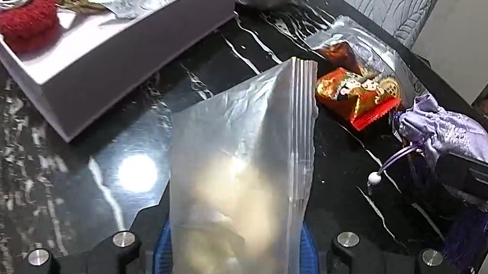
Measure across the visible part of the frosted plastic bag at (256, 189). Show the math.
Real size ≈ 4.2 cm
Endpoints: (170, 182), (308, 194)
Apparent size = sqrt((308 - 170)^2 + (194 - 182)^2) = 139 px
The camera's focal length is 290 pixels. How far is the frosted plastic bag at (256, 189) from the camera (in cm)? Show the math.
Depth = focal length * real size / apparent size = 290 * 4.2 / 139 = 8.8 cm
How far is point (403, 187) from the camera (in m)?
0.190
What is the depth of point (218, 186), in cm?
8.3
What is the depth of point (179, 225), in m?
0.082
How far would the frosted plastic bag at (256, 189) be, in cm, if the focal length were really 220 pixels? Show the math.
Depth = focal length * real size / apparent size = 220 * 4.2 / 139 = 6.6 cm
